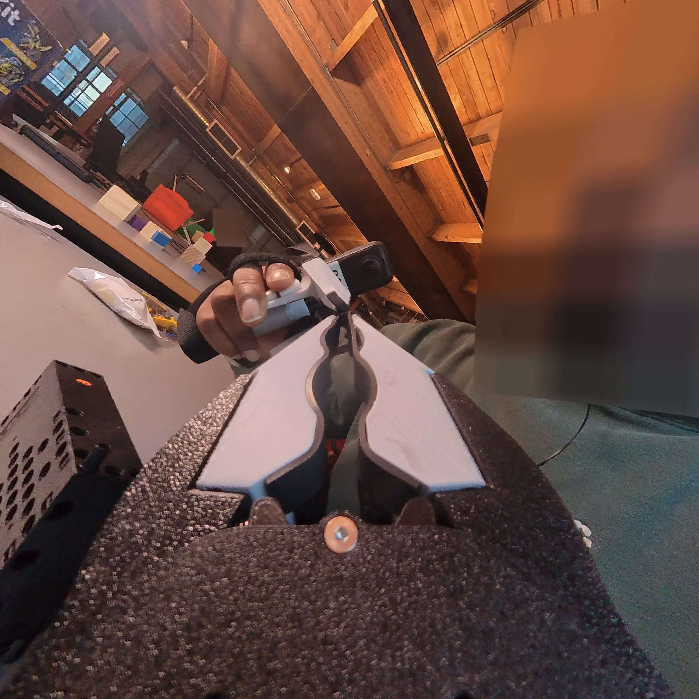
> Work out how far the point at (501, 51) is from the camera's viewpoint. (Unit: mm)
The camera is 2304mm from the point at (501, 51).
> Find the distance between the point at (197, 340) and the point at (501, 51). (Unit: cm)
My estimate is 338.4cm.
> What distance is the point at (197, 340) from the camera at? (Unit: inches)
Estimated at 9.2in.
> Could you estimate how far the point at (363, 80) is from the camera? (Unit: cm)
344.1cm from the camera.
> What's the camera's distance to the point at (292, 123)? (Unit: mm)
Roughly 3419mm.
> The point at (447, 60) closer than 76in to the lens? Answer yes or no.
no
